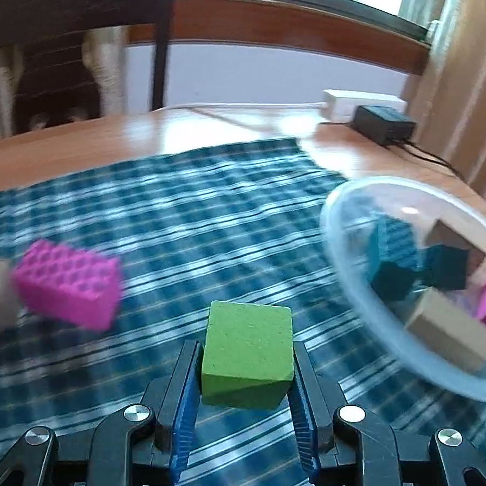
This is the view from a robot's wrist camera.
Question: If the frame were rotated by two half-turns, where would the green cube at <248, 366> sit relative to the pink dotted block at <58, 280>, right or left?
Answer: right

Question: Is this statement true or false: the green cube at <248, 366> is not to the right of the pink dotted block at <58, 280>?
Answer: false

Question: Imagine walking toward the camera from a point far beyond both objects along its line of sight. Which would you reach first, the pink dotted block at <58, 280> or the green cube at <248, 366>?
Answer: the pink dotted block

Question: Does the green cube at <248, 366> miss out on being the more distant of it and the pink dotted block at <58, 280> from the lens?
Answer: yes

